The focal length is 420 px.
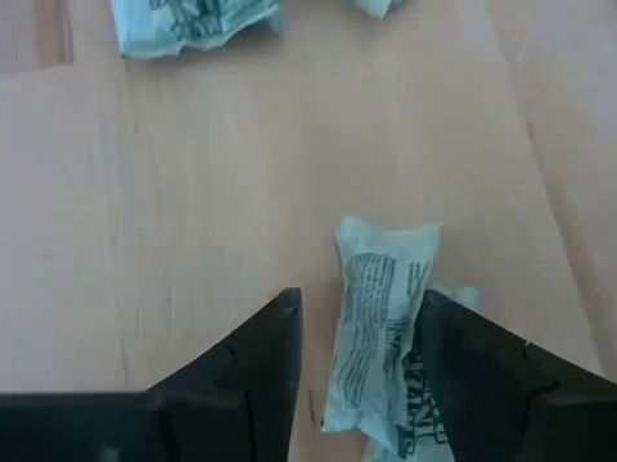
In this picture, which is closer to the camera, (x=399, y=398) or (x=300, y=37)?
(x=399, y=398)

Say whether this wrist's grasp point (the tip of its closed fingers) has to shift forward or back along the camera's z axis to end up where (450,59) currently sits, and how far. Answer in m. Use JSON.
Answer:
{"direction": "forward", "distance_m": 0.020}

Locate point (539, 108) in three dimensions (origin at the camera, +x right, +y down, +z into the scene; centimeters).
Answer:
(7.2, -3.8, 12.6)

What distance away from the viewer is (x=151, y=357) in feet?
0.37

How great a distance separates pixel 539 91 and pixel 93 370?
0.502 feet

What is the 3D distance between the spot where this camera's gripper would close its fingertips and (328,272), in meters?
0.01

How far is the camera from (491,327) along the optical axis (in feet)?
0.26

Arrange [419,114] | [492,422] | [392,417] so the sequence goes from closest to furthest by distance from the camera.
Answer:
[492,422] < [392,417] < [419,114]

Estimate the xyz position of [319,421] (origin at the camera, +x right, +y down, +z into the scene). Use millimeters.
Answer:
(3, 50, 109)

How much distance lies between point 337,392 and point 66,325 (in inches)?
2.93

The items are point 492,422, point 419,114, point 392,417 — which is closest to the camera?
point 492,422

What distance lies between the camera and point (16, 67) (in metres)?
0.13

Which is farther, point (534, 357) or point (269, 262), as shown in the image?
point (269, 262)

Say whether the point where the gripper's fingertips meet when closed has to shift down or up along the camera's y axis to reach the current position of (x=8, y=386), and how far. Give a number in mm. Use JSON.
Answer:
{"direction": "down", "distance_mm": 21}

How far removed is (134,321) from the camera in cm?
11.3

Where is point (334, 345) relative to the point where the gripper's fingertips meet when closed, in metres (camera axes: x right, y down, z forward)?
(-0.007, 0.009, -0.003)

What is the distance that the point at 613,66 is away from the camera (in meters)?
0.13

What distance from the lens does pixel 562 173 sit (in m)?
0.12

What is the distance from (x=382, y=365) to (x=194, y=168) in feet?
0.24

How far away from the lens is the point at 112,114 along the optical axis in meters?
0.12

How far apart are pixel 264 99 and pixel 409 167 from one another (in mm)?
48

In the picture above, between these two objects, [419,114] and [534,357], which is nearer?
[534,357]

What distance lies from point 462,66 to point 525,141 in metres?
0.03

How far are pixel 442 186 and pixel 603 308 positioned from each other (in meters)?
0.06

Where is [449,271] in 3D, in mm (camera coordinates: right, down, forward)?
(40, 11, 117)

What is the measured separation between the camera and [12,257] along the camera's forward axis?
0.12m

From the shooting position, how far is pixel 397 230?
118 millimetres
